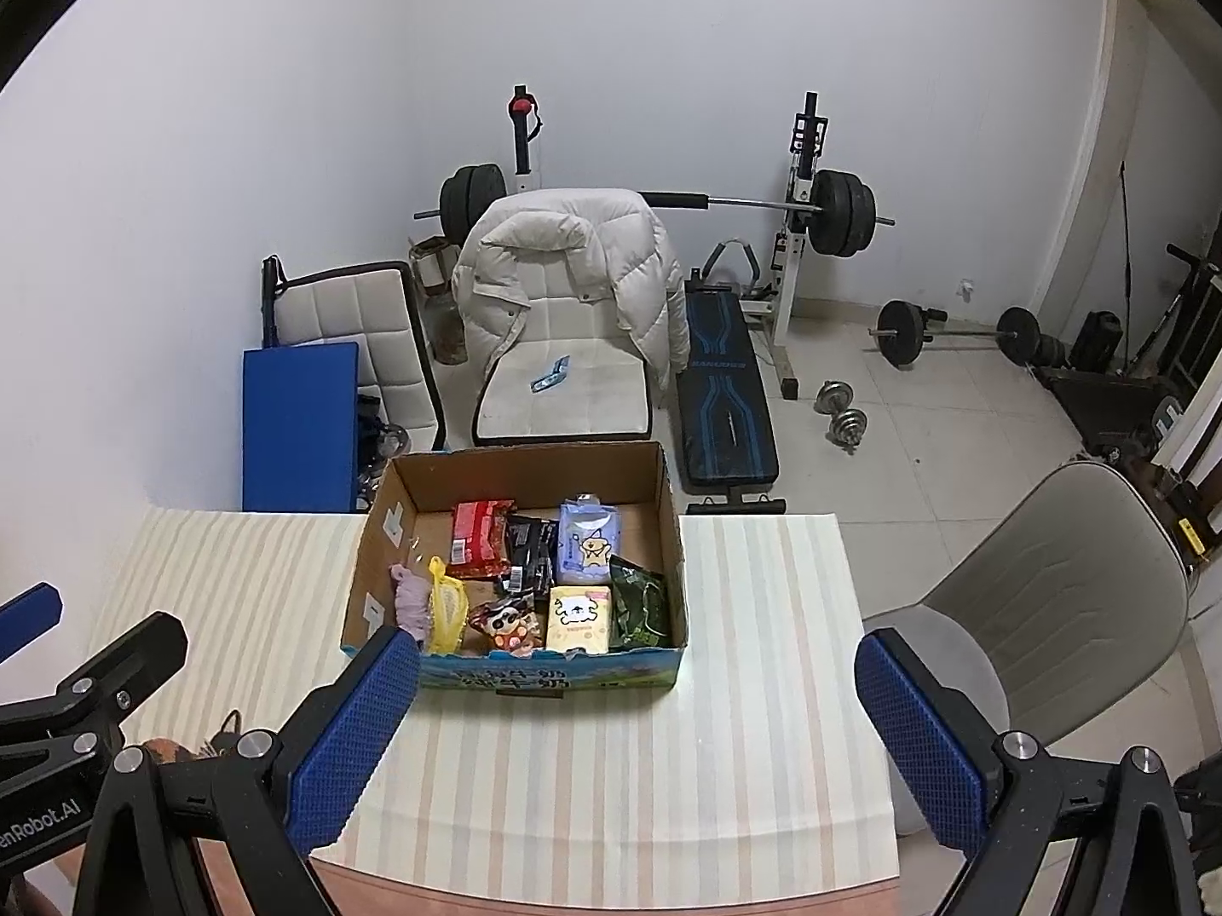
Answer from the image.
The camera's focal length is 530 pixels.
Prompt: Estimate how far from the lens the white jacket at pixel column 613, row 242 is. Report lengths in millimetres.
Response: I'd say 1181 millimetres.

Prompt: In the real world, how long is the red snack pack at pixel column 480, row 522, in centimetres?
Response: About 9.1 centimetres.

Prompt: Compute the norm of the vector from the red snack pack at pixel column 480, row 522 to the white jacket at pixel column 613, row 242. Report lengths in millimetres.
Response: 865 millimetres

